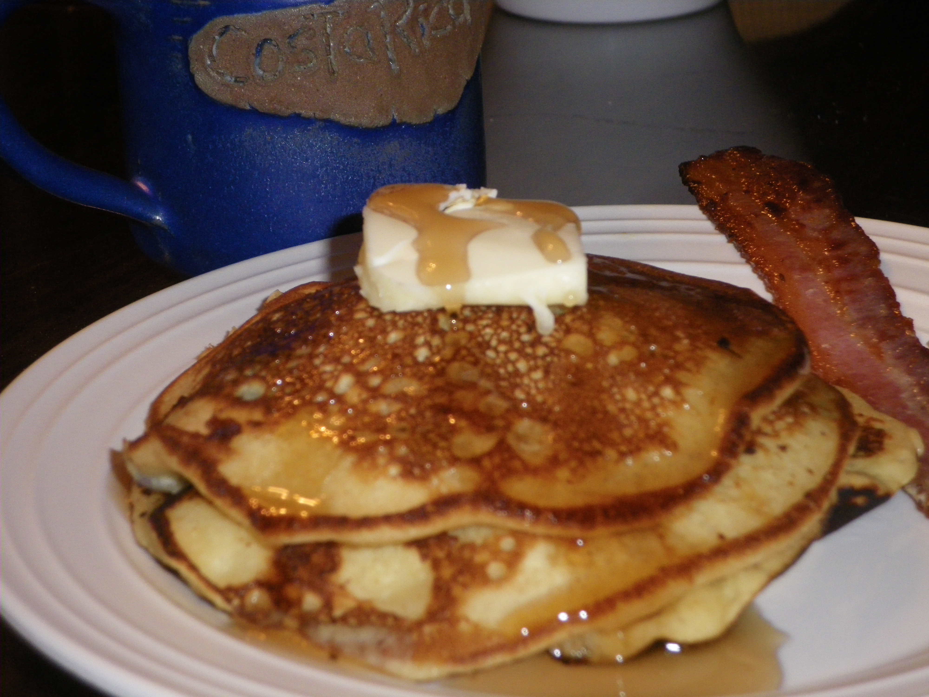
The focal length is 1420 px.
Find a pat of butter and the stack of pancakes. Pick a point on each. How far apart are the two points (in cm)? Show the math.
Pat of butter: pixel (485, 252), depth ≈ 25.7 cm
Stack of pancakes: pixel (503, 468), depth ≈ 23.5 cm
Difference in the image plane ≈ 3.7 cm
Depth difference = 25.7 - 23.5 = 2.2 cm
Straight-line distance = √(difference in the image plane² + depth difference²) = √(3.7² + 2.2²) = 4.3 cm
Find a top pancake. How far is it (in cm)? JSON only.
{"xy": [473, 411], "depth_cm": 24.6}
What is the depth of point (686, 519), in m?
0.238
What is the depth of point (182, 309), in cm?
31.8
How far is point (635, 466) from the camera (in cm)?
23.8
